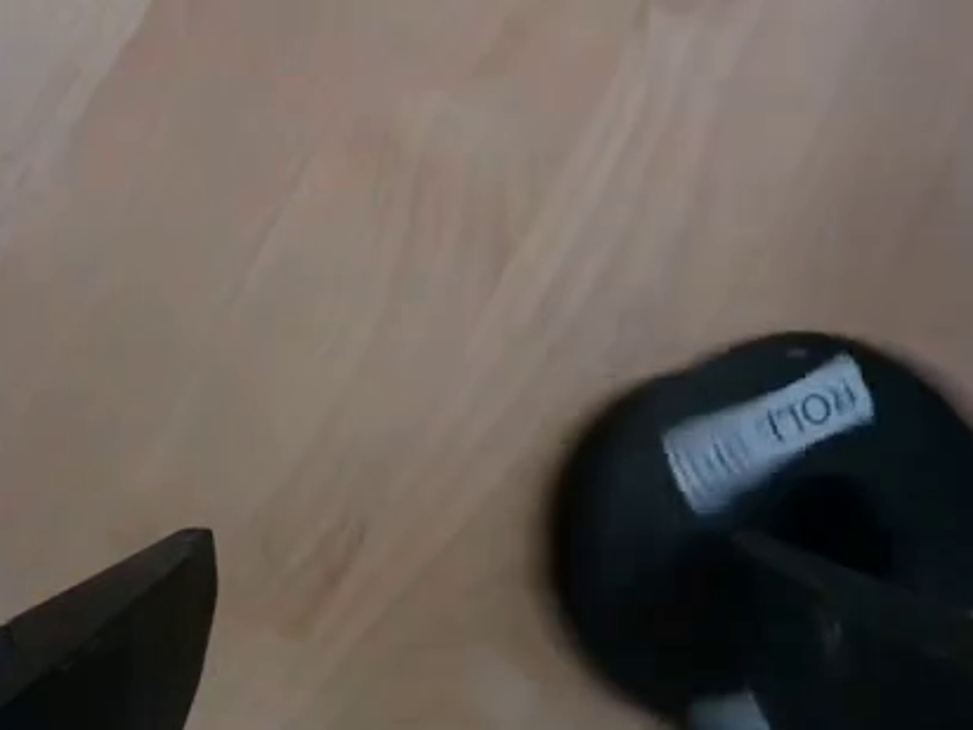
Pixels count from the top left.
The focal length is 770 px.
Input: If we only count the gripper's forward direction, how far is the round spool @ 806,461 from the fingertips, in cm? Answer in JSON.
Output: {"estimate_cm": 2.1}
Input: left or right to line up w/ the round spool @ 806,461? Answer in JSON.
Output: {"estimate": "right"}
